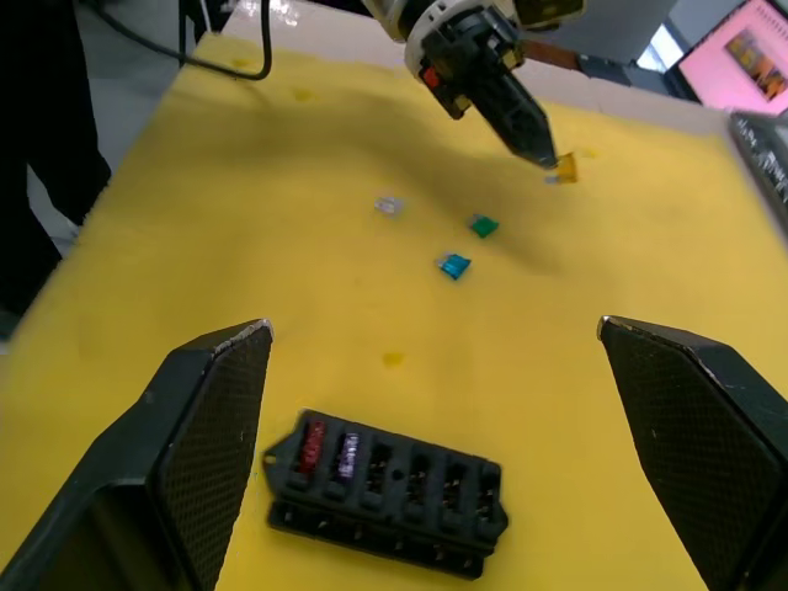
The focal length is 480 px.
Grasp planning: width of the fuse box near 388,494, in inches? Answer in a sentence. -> The fuse box near 388,494 is approximately 1.8 in in width.
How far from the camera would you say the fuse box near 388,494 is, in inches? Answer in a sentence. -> Seen from the camera, the fuse box near 388,494 lies at a depth of 7.3 in.
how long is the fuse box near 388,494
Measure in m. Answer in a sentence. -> The physical length of the fuse box near 388,494 comes to roughly 0.102 m.
